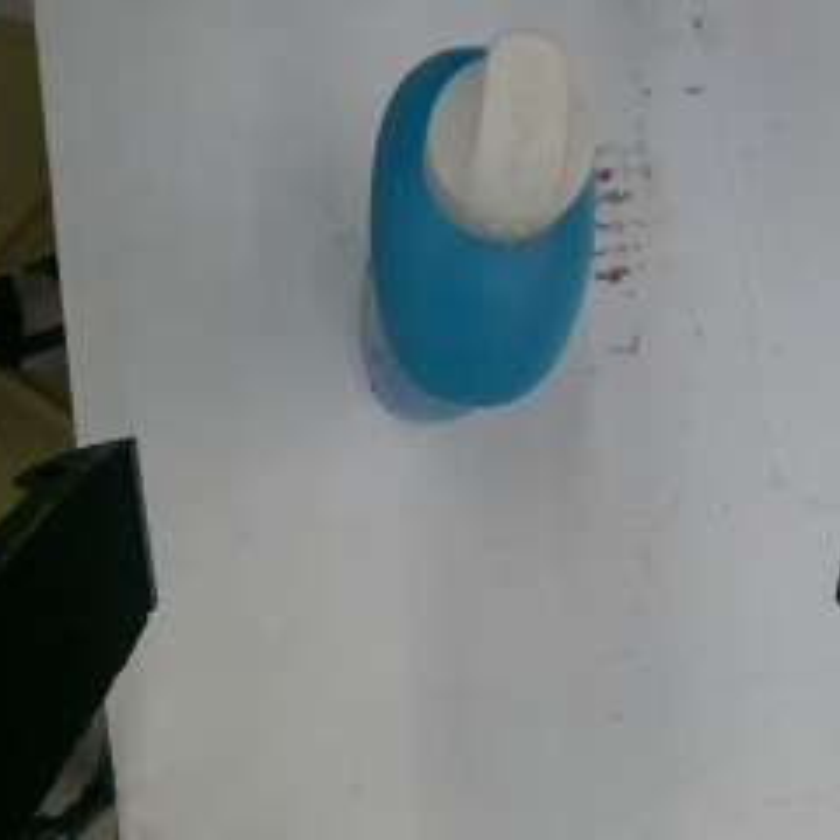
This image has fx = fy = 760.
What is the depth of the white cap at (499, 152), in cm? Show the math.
Actual size ≈ 3.2 cm
Edges: (443, 209), (569, 82)
Size in pixels = √((569 - 443)² + (209 - 82)²) = 179 px
Depth = focal length × actual size / size in pixels = 760 × 3.2 / 179 = 13.6 cm
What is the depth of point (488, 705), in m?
0.33
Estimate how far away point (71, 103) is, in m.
0.32
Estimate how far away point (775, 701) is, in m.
0.34
